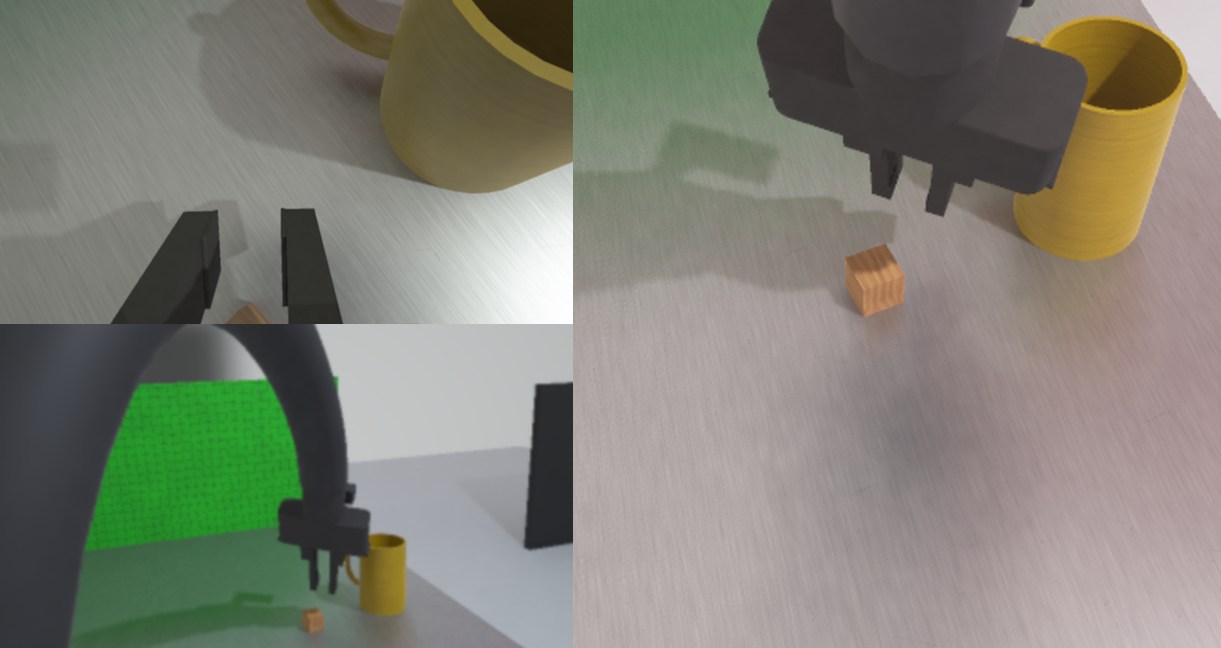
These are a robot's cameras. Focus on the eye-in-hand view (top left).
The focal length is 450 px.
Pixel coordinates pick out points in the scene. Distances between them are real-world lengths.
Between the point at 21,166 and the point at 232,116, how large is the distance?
0.099 m

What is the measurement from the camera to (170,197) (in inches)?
7.65

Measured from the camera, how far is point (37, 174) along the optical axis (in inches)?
8.02

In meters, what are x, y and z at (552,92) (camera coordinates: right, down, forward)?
(0.048, -0.012, 0.080)

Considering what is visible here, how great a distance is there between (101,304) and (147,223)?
3.7cm

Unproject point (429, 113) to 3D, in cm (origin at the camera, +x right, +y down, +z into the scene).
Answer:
(4.0, -1.4, 12.6)

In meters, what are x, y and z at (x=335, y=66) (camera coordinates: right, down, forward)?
(0.022, -0.042, 0.198)

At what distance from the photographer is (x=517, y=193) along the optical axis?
178 mm

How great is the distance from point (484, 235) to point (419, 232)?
0.081ft

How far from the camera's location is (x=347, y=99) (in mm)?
194

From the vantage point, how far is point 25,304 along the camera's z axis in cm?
19.2

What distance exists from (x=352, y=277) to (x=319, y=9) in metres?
0.103

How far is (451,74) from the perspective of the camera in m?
0.099

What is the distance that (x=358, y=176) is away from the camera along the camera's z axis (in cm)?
18.7

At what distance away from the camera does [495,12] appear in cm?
17.6

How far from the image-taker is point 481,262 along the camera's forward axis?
0.573ft
